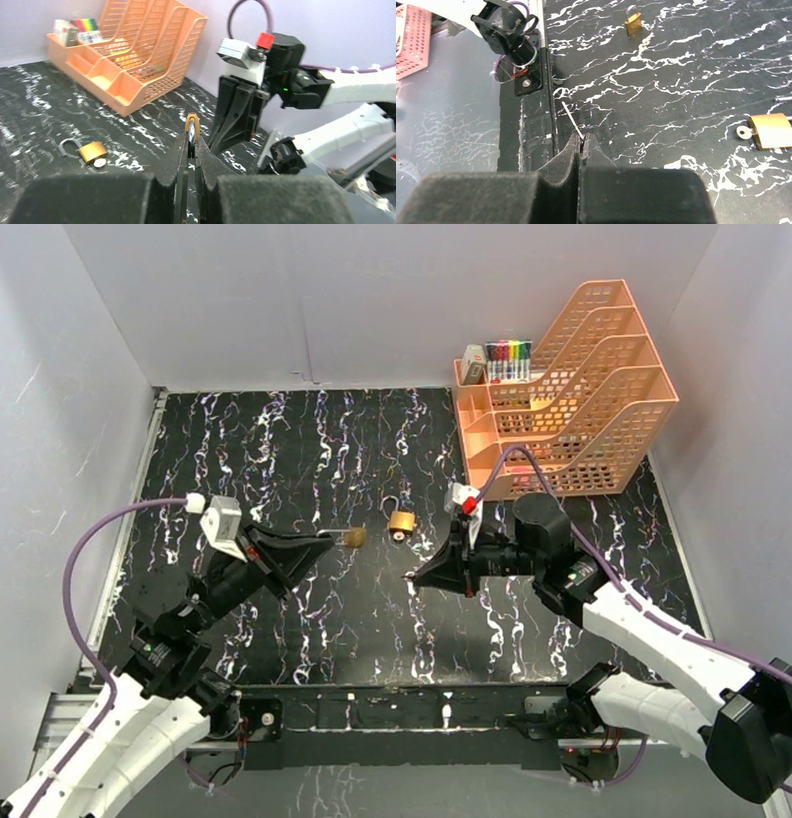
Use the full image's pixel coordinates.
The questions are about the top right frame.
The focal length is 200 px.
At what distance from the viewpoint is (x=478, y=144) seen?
0.433m

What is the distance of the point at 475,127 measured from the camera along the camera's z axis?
0.456 meters

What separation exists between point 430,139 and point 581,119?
394 millimetres

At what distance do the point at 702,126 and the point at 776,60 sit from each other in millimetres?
164

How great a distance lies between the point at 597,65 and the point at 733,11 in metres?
0.281

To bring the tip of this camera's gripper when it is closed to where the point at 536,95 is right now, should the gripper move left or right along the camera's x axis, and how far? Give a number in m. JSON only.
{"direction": "left", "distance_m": 0.118}

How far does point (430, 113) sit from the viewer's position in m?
0.531

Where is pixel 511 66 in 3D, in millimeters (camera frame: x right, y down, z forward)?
(-208, -120, 508)

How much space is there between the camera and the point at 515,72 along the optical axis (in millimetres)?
485

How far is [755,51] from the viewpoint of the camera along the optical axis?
0.340m

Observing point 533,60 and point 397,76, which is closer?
point 533,60

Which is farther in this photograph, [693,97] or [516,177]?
[693,97]

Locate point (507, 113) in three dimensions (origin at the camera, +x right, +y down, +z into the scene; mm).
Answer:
(-191, 0, 443)

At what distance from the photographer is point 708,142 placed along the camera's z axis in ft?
0.987

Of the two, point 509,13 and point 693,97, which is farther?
point 509,13

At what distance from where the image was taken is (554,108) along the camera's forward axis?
41.3 cm

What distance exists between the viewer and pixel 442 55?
0.631 meters

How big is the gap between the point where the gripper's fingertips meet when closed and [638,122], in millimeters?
215

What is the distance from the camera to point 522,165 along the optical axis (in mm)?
377

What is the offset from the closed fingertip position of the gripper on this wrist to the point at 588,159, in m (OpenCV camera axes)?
(0.005, 0.003, -0.057)

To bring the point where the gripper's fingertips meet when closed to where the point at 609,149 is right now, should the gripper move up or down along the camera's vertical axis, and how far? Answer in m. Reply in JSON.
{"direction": "down", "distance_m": 0.042}

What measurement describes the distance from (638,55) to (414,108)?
61.9 cm

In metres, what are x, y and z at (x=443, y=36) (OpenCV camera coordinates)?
(-0.510, -0.260, 0.677)

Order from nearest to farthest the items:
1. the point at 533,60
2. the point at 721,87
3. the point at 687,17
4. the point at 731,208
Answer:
the point at 731,208
the point at 721,87
the point at 687,17
the point at 533,60

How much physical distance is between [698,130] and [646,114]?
8.5cm

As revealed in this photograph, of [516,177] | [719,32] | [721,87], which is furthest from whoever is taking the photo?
[719,32]

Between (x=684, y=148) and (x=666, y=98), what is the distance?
9.1cm
